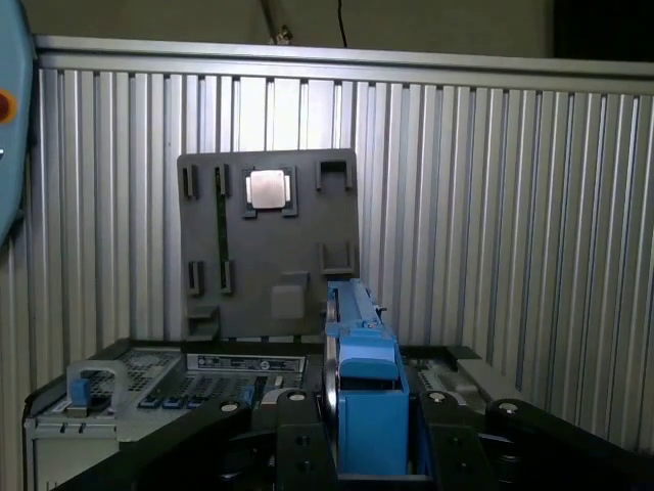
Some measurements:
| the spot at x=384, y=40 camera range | 121.5 centimetres. |
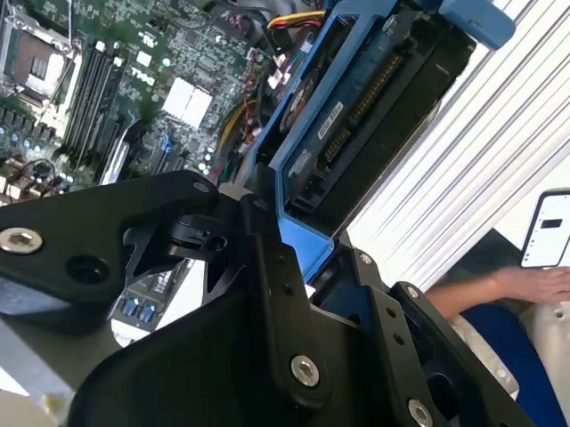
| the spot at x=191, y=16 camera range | 35.9 centimetres. |
